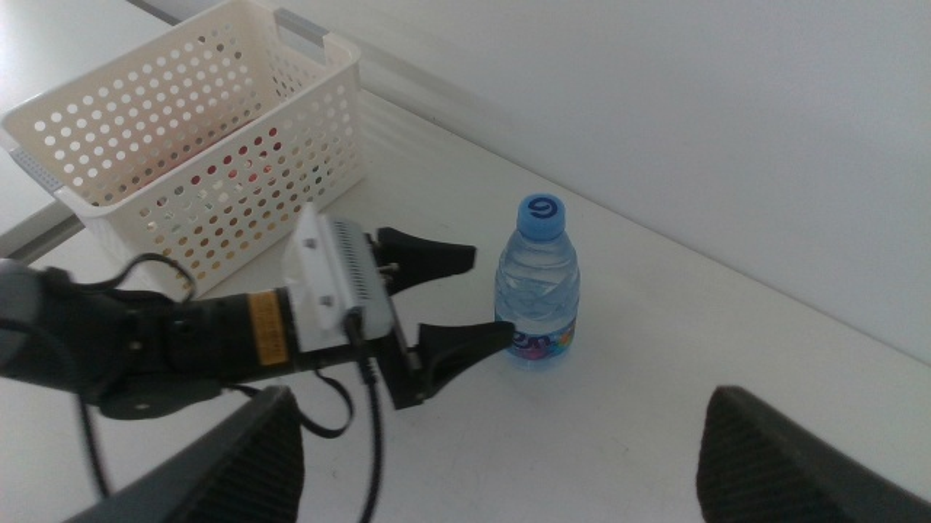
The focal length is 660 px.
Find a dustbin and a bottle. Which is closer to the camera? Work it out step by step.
Dustbin: at (189, 131), depth ~ 68.1 cm
Bottle: at (538, 284), depth ~ 45.8 cm
Depths: 45.8 < 68.1
Answer: bottle
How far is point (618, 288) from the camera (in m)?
0.619
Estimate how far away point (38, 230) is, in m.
0.664
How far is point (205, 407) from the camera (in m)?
0.529
